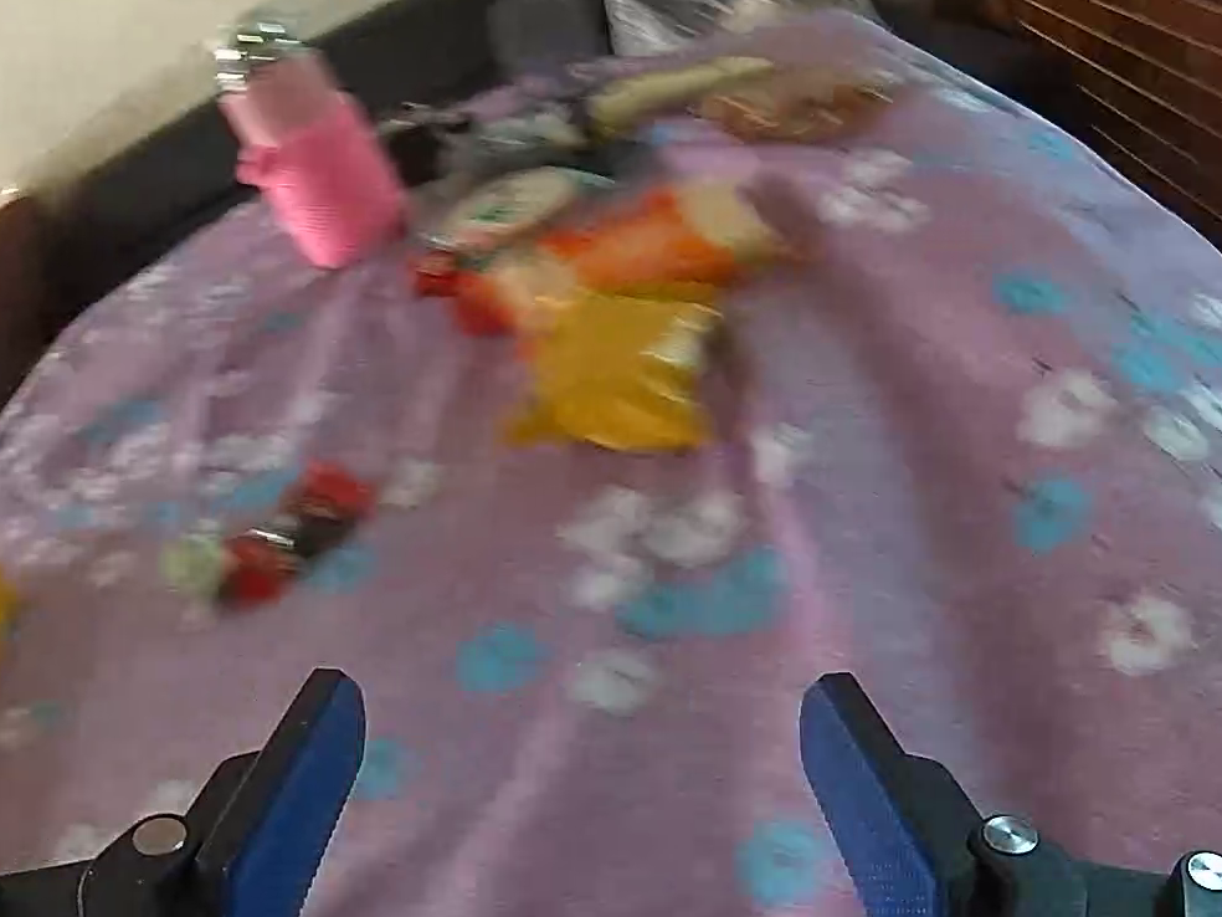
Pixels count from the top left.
Prompt: Can you estimate how wide the yellow snack packet at <620, 364> actually is? No need to be exact. Spell it out.
Response: six centimetres

Prompt: How far from the camera would you say the yellow snack packet at <620, 364> is? No need to be exact. Spell it out.
Response: twenty-five centimetres

